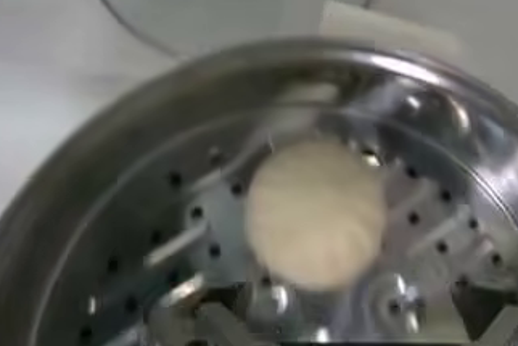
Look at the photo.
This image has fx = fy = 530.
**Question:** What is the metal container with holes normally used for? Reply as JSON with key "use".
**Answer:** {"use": "steaming food"}

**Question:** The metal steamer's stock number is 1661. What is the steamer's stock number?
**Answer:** The steamer's stock number is 1661.

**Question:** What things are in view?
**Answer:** A metal steamer, a pale bun, gripper jaws, a cable

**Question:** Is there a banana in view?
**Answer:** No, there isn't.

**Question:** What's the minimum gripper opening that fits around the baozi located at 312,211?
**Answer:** roughly 74 mm

